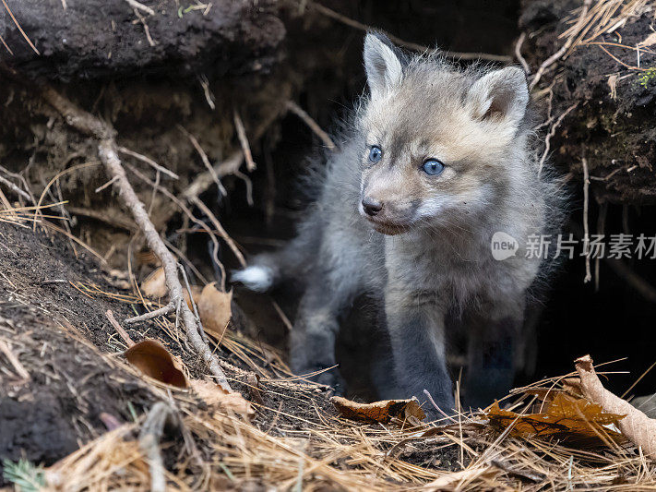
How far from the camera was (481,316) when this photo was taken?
11.1ft

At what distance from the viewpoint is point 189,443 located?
1640 mm

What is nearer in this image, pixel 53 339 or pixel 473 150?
pixel 53 339

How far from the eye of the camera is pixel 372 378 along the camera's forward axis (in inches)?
166

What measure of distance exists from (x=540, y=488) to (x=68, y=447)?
149 cm

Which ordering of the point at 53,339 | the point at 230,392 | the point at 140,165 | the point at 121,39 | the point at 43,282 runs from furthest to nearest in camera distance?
1. the point at 140,165
2. the point at 121,39
3. the point at 43,282
4. the point at 230,392
5. the point at 53,339

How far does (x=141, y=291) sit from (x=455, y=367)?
206 cm

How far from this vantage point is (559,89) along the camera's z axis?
3394mm

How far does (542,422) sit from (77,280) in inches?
87.0

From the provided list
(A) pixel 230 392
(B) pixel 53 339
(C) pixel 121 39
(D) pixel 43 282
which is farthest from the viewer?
(C) pixel 121 39

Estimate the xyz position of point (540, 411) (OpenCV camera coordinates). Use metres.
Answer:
(0.88, 0.69, 2.52)

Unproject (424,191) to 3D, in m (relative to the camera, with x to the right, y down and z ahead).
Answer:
(0.43, -0.24, 2.67)

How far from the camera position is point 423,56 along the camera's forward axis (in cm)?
387

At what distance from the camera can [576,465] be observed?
2276 mm

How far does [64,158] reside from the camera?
11.6 ft

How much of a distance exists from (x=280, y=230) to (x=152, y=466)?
13.4 ft

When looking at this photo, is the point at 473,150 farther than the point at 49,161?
No

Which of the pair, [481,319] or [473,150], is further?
[481,319]

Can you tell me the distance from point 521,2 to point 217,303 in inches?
103

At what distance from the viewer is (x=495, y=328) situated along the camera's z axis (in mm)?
3491

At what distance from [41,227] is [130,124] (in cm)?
90

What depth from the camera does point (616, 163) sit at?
10.4 feet

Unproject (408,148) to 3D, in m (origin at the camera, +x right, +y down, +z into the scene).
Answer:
(0.36, -0.44, 2.73)
